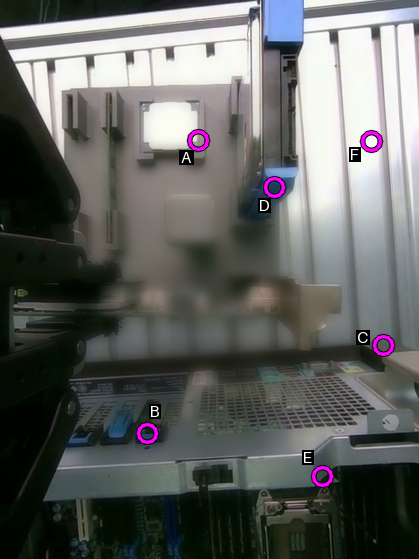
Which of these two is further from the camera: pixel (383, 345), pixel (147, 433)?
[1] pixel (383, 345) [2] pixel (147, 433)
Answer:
[1]
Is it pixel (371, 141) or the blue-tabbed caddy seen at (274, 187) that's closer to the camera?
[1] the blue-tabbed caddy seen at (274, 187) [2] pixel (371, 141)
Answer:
[1]
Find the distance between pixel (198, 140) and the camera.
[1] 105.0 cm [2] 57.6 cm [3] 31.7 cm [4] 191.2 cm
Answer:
[3]
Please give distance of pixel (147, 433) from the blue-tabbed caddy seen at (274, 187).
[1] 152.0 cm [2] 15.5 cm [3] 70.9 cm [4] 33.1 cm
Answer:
[2]
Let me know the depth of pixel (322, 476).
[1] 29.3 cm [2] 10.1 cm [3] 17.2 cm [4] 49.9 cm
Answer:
[3]
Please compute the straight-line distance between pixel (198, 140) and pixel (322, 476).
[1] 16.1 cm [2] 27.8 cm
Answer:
[2]
